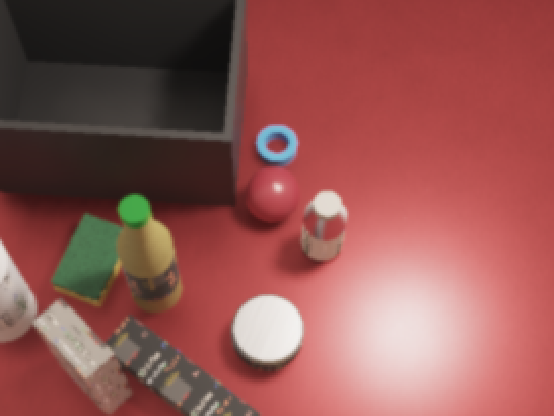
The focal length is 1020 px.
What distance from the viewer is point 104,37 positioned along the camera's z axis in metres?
1.28

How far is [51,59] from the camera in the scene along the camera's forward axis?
52.56 inches

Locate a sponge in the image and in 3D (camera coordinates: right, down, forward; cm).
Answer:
(90, 262), at (-22.2, 6.5, 119.8)

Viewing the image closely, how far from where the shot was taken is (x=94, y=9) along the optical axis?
122.7cm

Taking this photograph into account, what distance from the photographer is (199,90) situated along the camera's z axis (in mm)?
1326

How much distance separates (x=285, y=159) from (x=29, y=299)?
35.5cm

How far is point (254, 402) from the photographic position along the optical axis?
45.59 inches

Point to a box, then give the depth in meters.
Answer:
(84, 356), 1.012 meters

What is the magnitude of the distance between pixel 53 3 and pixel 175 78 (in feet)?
0.63

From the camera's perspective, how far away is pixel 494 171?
50.61 inches

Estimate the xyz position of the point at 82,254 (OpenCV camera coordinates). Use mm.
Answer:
(-232, 56, 1202)

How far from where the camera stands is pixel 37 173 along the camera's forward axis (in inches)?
47.63

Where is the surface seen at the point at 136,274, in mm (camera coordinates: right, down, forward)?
(-151, 72, 1091)

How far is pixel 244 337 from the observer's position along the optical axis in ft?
3.79
